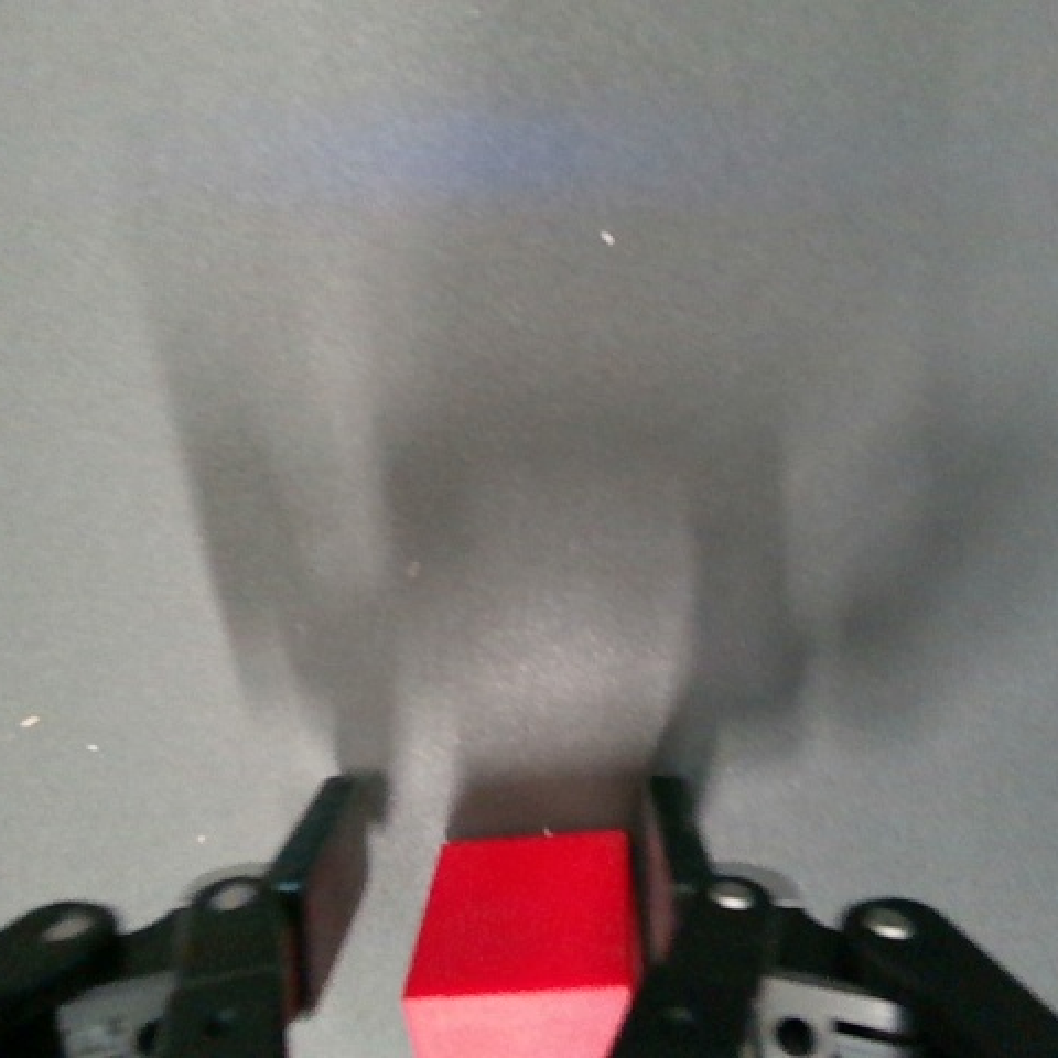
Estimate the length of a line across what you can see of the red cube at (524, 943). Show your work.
Real span: about 3.5 cm
Edges: (415, 943), (640, 943)
Apparent span = 640 - 415 = 225 px
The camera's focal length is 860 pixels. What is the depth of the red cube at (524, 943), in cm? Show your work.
Depth = focal length * real span / apparent span = 860 * 3.5 / 225 = 13.4 cm
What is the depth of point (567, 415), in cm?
13.3
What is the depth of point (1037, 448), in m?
0.130
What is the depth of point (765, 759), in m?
0.150
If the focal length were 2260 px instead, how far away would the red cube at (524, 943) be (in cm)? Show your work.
Depth = focal length * real span / apparent span = 2260 * 3.5 / 225 = 35.2 cm
